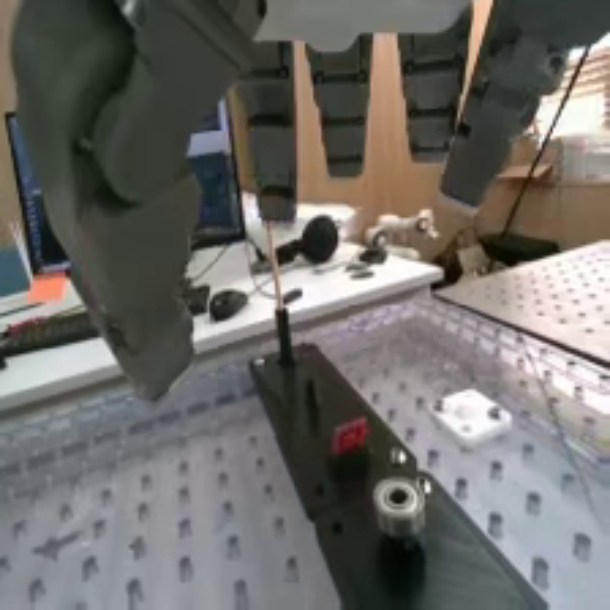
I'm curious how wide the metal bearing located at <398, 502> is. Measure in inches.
0.8 in

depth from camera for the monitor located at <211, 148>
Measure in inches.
39.2 in

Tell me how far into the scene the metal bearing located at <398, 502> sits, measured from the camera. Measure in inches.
6.9 in

